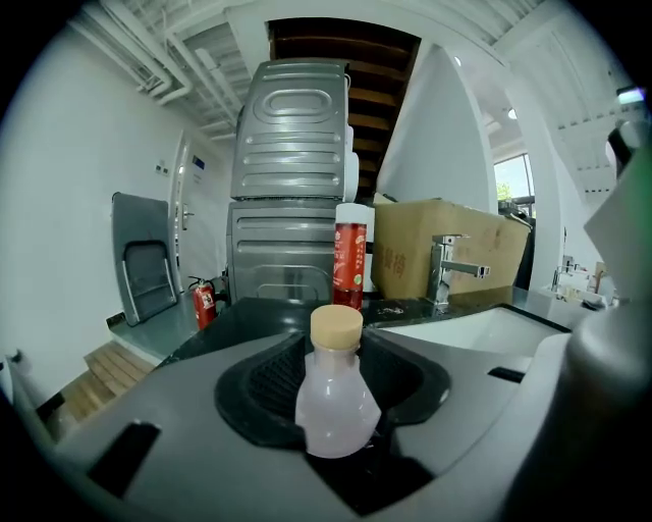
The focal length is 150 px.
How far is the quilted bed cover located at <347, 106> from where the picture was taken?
I don't see any quilted bed cover in this image.
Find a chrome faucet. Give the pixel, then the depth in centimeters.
<442, 269>, 31.7cm
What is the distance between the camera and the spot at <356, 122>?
126.0cm
